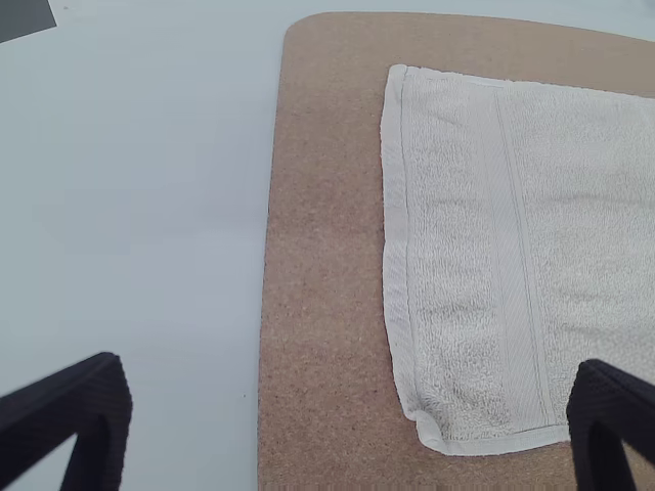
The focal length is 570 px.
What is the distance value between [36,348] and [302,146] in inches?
8.55

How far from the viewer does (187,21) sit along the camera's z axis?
1.437 feet

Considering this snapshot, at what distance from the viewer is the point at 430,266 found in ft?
1.04

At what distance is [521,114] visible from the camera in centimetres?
37.8

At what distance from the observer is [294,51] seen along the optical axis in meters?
0.41

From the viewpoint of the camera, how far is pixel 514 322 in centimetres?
30.1

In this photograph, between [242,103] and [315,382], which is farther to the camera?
[242,103]

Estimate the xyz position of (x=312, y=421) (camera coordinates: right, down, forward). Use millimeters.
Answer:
(-20, 83, 273)

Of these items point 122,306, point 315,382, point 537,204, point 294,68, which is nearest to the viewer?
point 315,382

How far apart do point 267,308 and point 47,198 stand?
0.617ft

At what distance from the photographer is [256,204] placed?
1.115 feet

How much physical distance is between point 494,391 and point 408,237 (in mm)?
102

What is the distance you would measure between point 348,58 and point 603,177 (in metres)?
0.21

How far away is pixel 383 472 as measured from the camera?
26.2 cm

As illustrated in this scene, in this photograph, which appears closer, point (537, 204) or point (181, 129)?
point (537, 204)

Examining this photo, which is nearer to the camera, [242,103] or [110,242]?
[110,242]

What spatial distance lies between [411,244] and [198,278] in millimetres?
125

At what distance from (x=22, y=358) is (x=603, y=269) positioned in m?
0.36

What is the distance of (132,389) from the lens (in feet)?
0.92

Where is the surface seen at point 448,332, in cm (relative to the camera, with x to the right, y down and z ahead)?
(5.1, 4.1, 29.8)

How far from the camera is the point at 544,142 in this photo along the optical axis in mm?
365

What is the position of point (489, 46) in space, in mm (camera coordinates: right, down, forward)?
(110, -169, 416)

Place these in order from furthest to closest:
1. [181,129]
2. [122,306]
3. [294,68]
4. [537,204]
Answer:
[294,68]
[181,129]
[537,204]
[122,306]
